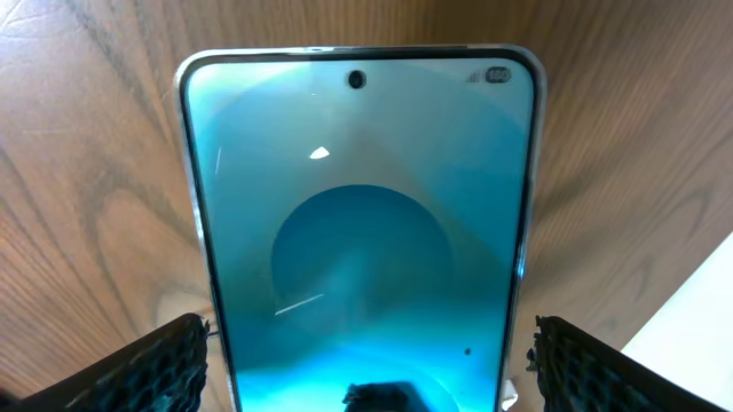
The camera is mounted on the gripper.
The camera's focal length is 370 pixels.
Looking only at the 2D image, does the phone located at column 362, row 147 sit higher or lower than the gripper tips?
Higher
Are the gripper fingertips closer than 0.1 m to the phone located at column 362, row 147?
Yes
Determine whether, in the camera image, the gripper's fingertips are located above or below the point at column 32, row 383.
Above
